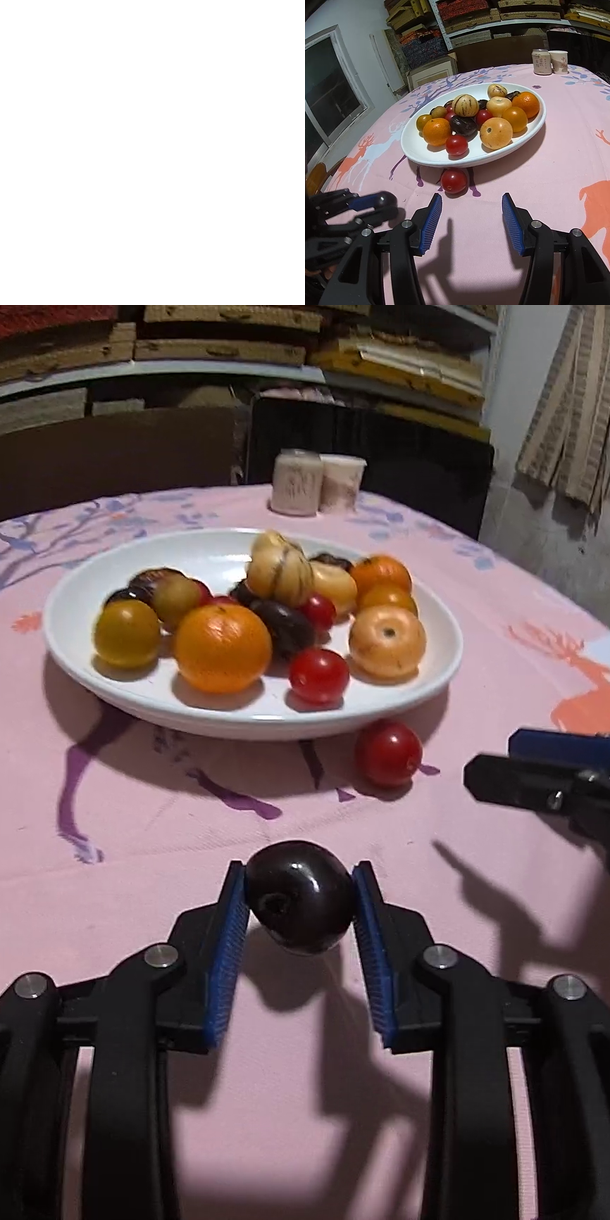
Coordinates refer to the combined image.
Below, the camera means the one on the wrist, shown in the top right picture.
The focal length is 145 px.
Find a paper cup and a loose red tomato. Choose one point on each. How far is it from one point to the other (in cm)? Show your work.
Paper cup: at (561, 62), depth ≈ 33.0 cm
Loose red tomato: at (453, 180), depth ≈ 15.5 cm
Offset across the image ≈ 46.9 cm
Depth offset = 33.0 - 15.5 = 17.5 cm
Total distance = sqrt(offset across the image^2 + depth offset^2) = sqrt(46.9^2 + 17.5^2) = 50.1 cm
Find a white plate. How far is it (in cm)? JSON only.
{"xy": [541, 117], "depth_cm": 17.6}
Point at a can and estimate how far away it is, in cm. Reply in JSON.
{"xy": [541, 62], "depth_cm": 35.2}
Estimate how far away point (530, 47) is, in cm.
89.0
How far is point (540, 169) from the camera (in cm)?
15.9
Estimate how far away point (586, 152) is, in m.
0.151
